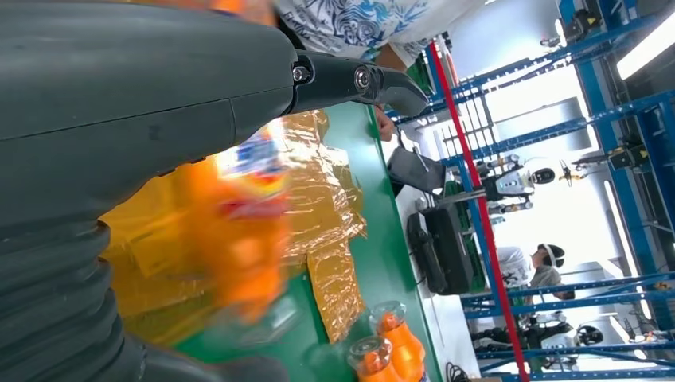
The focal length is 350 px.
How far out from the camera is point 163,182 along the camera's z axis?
273mm

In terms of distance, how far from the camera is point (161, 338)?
241mm

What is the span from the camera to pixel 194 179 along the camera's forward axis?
0.965ft

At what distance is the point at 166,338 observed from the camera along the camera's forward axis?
0.244 m

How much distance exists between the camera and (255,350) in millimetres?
321

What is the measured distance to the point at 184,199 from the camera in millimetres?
286
